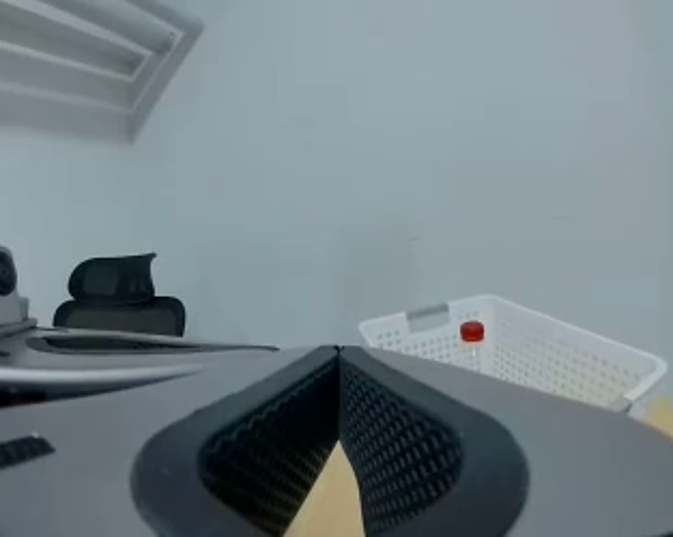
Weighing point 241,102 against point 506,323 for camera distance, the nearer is point 506,323.
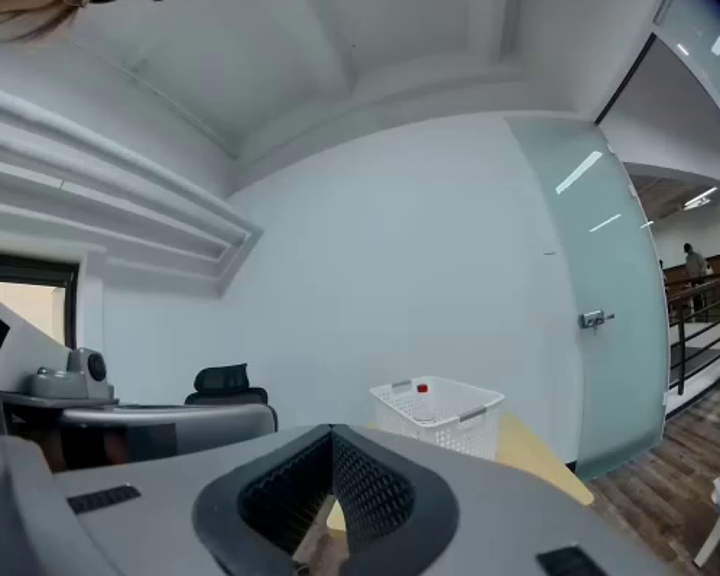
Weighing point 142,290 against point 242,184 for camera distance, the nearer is point 142,290.
